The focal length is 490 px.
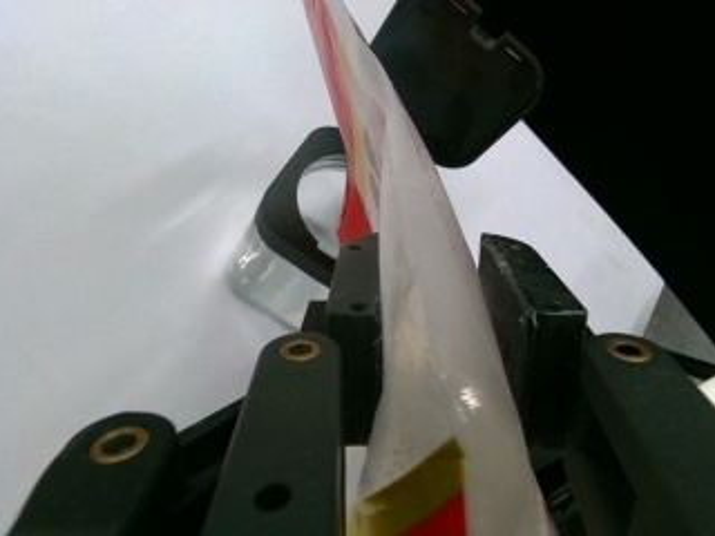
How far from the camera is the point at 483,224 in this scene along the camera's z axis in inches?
14.81

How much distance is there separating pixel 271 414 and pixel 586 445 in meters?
0.049

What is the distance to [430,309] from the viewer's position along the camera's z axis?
86 mm

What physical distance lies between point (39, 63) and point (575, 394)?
0.320m

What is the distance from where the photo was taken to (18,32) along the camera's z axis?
0.280 metres

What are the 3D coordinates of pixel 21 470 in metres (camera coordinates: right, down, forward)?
(-0.140, 0.084, 0.209)

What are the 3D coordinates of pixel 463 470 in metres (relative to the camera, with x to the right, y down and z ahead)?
(0.016, 0.030, 0.072)

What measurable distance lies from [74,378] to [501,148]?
1.170 ft

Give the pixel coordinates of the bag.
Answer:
[425,280]

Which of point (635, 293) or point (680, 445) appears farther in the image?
point (635, 293)

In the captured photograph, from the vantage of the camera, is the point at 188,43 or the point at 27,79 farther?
the point at 188,43

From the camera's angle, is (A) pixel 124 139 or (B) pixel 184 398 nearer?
(B) pixel 184 398

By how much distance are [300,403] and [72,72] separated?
297 millimetres

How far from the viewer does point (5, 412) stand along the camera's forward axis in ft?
0.701

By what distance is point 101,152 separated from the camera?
0.273m

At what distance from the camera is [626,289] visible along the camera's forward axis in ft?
1.393

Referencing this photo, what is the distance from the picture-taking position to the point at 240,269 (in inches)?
10.79

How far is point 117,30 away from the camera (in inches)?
12.04
